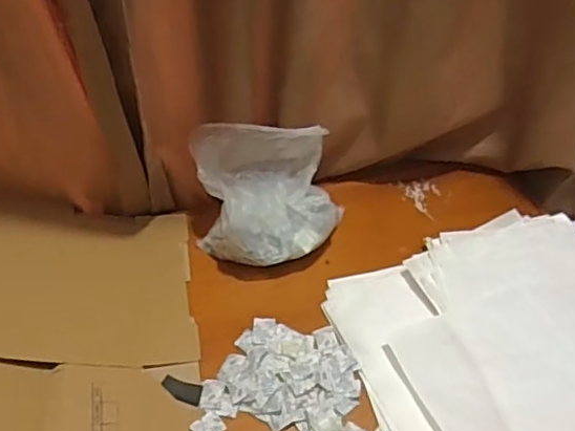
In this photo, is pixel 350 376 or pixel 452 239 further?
pixel 452 239

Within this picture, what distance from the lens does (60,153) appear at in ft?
2.75

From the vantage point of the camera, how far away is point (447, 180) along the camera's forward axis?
1.07 metres

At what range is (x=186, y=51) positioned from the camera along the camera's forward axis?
84.2 centimetres

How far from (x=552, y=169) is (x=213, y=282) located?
557 mm

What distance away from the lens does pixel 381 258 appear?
3.135 feet

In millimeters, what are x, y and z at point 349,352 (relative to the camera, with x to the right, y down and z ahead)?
(82, 184, 841)

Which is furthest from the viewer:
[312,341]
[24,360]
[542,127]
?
[542,127]

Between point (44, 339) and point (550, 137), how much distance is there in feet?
2.50

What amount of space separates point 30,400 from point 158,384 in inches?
6.07

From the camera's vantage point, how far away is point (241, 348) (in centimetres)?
83.7

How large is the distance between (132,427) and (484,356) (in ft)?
1.50

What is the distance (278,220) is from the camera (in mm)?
916

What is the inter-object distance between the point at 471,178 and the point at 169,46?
0.55 meters

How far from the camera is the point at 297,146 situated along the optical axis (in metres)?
0.94

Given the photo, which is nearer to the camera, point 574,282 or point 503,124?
point 574,282

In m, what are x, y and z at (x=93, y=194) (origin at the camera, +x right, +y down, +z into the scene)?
(-0.291, -0.031, 0.933)

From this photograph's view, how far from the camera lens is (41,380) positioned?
0.76 m

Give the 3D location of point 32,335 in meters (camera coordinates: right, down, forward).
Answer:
(-0.326, 0.153, 0.785)

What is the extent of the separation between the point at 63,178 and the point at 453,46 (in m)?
0.57

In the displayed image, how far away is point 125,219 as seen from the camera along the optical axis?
0.98 m

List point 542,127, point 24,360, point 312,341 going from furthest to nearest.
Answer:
point 542,127 → point 312,341 → point 24,360

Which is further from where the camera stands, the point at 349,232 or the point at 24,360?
the point at 349,232
